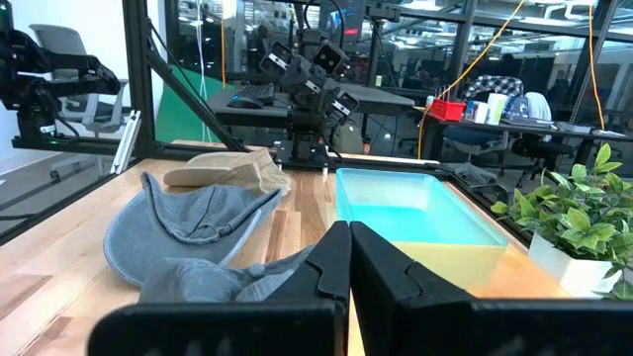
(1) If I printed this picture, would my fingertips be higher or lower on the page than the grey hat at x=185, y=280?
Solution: higher
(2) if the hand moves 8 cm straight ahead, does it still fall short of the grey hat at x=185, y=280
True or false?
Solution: true
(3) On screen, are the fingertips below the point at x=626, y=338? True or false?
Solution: false
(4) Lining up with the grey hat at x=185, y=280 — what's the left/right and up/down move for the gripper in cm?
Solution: 12.0 cm to the left, 11.2 cm down
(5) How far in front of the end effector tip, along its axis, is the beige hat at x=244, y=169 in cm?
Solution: 40.7 cm
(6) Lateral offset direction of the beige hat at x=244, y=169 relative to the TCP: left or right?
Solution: left
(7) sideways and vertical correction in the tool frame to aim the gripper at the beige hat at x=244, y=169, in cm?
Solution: 13.5 cm to the left, 11.6 cm down
